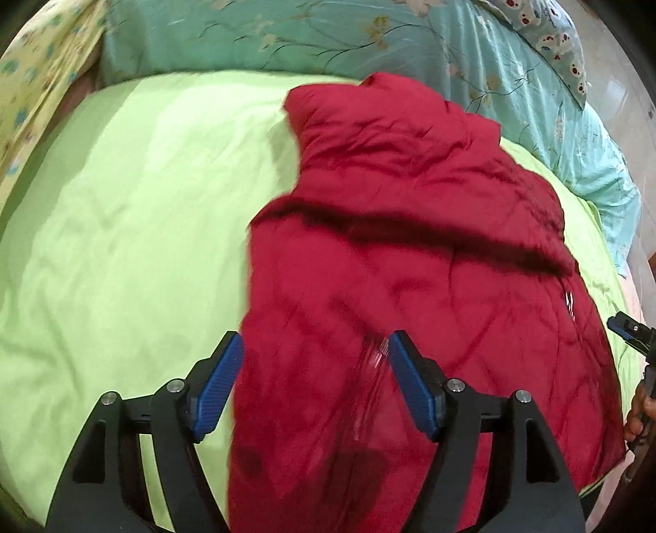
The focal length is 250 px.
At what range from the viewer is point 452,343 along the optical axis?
161mm

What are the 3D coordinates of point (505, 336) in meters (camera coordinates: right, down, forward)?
(0.172, 0.061, 0.177)

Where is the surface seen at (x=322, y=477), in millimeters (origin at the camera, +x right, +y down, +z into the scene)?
(4, 116, 106)

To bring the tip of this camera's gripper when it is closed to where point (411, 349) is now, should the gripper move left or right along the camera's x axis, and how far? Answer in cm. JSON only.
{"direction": "right", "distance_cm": 3.9}

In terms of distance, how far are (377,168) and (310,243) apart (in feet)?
0.280

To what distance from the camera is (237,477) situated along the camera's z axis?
96 millimetres

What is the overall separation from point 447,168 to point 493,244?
8.0cm

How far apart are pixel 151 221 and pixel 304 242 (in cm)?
14.9

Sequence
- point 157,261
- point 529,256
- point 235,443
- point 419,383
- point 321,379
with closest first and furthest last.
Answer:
point 419,383 < point 235,443 < point 321,379 < point 157,261 < point 529,256

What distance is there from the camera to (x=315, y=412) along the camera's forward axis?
0.124m

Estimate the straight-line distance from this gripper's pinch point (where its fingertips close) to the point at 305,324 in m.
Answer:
0.018

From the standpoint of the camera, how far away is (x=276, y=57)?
319 mm

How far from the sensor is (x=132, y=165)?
222 mm

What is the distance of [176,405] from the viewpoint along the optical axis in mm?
61

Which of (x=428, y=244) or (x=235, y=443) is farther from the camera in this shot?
(x=428, y=244)

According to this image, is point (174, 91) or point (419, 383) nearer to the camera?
point (419, 383)

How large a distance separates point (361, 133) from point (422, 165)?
6.0cm

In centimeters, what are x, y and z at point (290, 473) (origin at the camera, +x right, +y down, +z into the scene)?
(-1.4, 10.8, 10.1)

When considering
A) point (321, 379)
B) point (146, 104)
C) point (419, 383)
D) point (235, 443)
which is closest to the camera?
point (419, 383)

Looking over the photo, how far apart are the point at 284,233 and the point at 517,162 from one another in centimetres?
55.0

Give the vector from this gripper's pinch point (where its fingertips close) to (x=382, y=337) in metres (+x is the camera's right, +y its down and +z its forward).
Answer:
(0.042, 0.008, 0.020)

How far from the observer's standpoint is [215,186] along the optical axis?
0.229 meters

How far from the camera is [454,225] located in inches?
6.91

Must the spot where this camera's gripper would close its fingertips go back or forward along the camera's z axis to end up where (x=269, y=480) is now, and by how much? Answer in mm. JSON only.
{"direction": "back", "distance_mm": 34}

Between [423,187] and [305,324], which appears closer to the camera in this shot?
[305,324]

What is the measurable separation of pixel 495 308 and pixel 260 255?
20.8cm

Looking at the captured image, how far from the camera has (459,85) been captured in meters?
0.338
